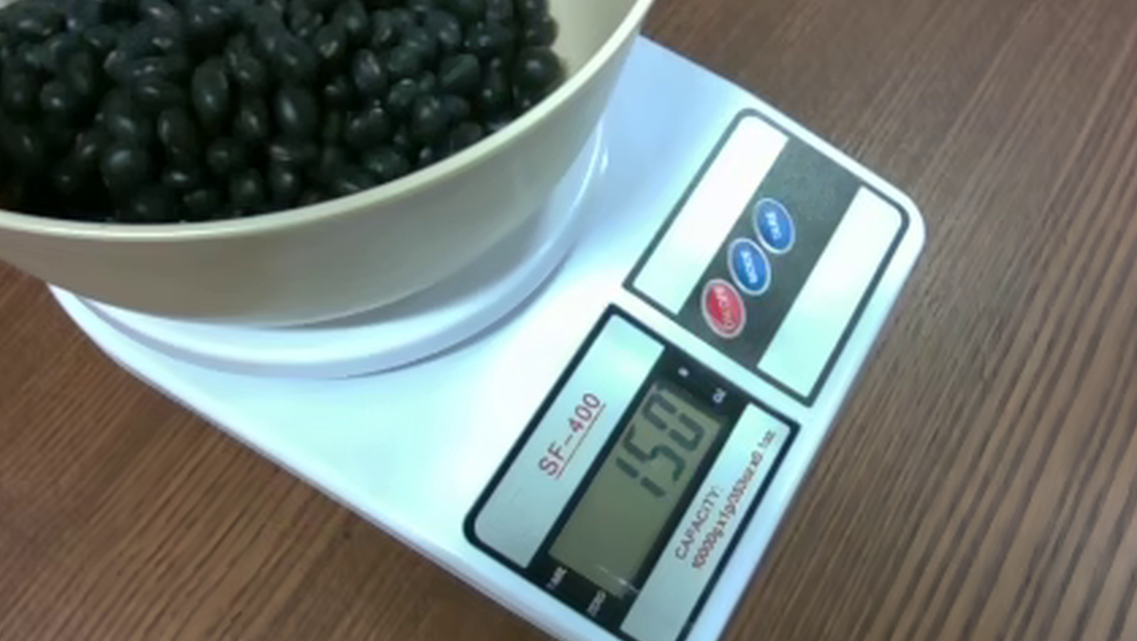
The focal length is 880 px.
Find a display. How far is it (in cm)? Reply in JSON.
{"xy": [603, 541], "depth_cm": 20.2}
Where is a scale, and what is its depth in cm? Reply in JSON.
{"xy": [563, 419], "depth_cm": 20.8}
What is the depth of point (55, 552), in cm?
20.9
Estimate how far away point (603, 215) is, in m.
0.225
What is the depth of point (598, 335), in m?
0.215
